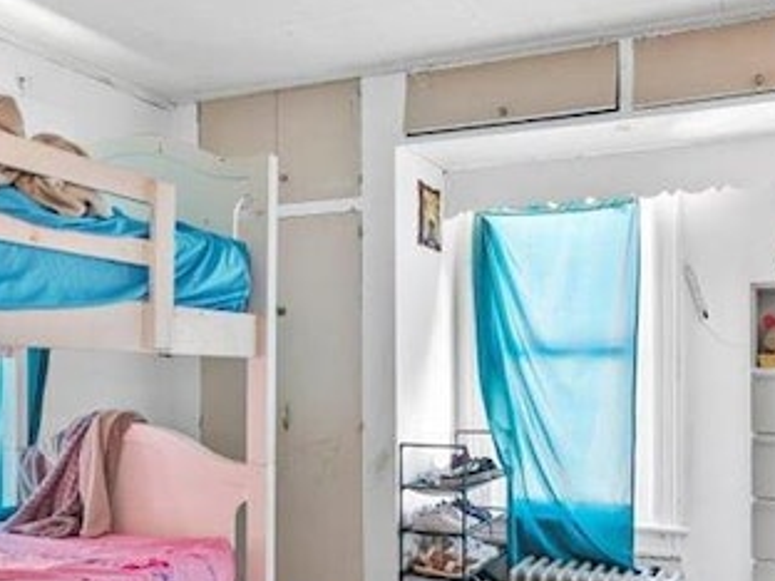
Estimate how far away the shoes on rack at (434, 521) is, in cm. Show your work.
Opposite edges: (405, 516), (464, 519)
True size: about 26.6 cm
Apparent size = sqrt((464 - 405)^2 + (519 - 516)^2) = 59 px
Focal length: about 820 px
Depth = focal length * true size / apparent size = 820 * 26.6 / 59 = 369.7 cm
